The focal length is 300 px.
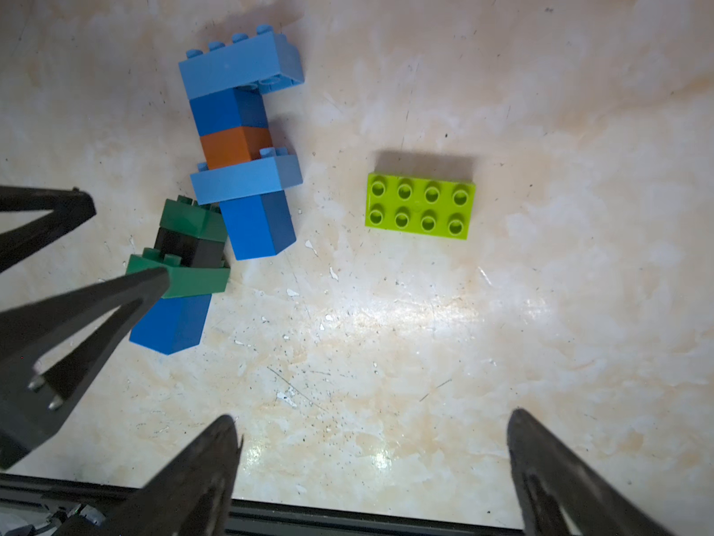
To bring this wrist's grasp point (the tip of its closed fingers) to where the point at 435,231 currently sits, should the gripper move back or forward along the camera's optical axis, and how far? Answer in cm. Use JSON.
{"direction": "forward", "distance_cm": 8.7}

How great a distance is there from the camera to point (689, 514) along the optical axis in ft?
0.723

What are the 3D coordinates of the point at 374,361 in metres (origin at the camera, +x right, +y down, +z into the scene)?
(0.015, 0.071, 0.249)

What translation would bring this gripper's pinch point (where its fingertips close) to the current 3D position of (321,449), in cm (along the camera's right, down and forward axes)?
(-3.9, 11.7, 20.3)

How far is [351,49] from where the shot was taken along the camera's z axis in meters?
0.179

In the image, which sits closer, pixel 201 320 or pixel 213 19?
pixel 213 19

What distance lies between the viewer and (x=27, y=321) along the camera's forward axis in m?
0.118

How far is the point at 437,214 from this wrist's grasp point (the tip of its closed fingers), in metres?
0.122

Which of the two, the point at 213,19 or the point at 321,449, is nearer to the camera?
the point at 213,19

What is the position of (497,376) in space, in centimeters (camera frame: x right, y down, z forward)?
(10.7, 7.6, 22.4)

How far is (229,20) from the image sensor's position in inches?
7.55

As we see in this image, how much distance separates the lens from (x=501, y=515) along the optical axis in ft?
0.880

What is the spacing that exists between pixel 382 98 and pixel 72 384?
212 mm

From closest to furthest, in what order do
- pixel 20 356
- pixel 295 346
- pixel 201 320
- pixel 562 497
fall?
pixel 562 497 → pixel 20 356 → pixel 201 320 → pixel 295 346

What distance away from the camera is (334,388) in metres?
0.270

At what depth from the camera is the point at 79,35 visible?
0.222 metres

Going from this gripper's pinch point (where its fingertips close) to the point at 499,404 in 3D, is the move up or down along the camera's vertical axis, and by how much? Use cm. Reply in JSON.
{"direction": "down", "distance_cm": 5.1}

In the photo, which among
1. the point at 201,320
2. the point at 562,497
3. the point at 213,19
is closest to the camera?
the point at 562,497

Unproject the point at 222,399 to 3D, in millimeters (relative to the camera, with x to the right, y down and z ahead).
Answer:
(-134, 122, 312)

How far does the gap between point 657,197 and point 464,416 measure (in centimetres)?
19.0

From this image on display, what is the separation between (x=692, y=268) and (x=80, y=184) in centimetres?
45.4

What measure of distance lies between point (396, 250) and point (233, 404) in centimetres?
22.7

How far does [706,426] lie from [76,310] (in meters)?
0.369

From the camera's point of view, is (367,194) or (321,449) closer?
(367,194)

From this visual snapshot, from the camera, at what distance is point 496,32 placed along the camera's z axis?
15.7 centimetres

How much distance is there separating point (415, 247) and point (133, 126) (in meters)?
0.232

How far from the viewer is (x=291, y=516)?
1.130 ft
